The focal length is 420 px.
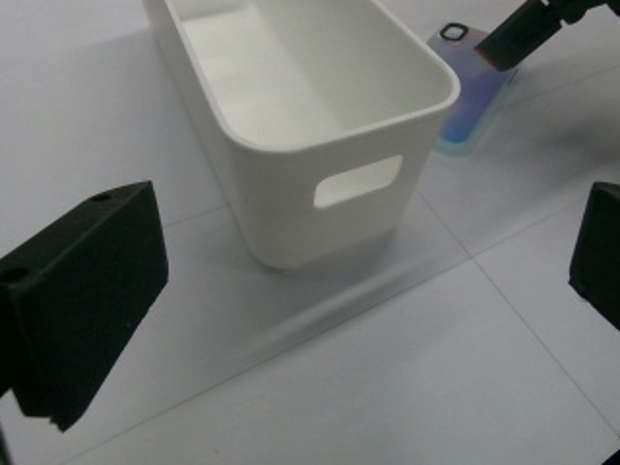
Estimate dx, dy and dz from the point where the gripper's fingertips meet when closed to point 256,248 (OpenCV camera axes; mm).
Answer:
(-38, 13, 100)

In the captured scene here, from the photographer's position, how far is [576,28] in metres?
0.373

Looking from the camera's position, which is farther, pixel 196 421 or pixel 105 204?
pixel 196 421

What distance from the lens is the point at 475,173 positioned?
0.266 meters

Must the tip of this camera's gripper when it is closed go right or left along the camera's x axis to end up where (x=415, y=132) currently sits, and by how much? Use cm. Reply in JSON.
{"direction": "right", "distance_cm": 2.8}

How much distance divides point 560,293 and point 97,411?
232 mm

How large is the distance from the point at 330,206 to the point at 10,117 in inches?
9.13

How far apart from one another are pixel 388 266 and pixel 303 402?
83mm

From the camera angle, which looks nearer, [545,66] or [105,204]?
[105,204]

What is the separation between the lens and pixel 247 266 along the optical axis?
0.224 meters

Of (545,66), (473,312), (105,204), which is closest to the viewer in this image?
(105,204)

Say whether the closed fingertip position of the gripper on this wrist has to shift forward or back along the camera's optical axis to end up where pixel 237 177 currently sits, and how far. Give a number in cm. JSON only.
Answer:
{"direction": "forward", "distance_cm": 5.7}

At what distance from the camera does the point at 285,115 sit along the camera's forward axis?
0.948ft

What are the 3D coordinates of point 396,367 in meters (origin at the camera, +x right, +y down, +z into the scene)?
(0.041, 0.063, 0.195)

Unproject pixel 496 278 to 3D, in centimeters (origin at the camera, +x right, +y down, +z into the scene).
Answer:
(10.2, 2.5, 22.3)

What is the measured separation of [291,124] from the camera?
28.4cm

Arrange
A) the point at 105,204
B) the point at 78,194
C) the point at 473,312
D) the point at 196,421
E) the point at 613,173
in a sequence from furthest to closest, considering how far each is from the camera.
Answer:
the point at 613,173 > the point at 78,194 > the point at 473,312 > the point at 196,421 > the point at 105,204

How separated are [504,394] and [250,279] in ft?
0.441

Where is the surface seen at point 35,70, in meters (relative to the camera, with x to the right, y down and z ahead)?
(-0.193, -0.114, 0.310)

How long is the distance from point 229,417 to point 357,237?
104 millimetres

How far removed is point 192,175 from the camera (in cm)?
25.9

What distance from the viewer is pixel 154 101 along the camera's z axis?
11.64 inches

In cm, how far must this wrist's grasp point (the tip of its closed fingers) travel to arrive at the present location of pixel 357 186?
15.0

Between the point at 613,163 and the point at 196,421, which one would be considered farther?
the point at 613,163

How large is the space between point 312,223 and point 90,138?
0.172 metres

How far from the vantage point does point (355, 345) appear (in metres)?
0.200

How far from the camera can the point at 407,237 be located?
23.7 cm
